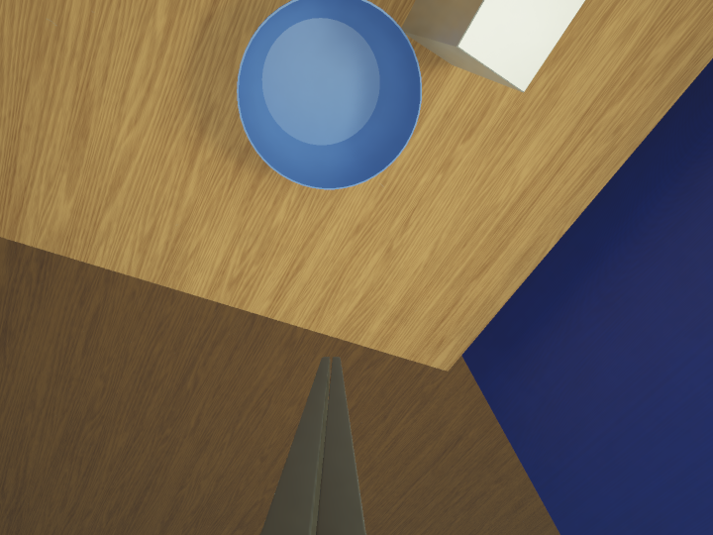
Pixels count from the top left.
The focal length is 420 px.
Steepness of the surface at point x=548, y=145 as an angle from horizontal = 0°
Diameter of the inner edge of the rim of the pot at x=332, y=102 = 17.1 cm
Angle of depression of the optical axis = 55°
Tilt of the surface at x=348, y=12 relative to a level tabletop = 66°
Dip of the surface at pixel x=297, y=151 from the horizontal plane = 64°
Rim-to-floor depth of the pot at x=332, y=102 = 8.1 cm
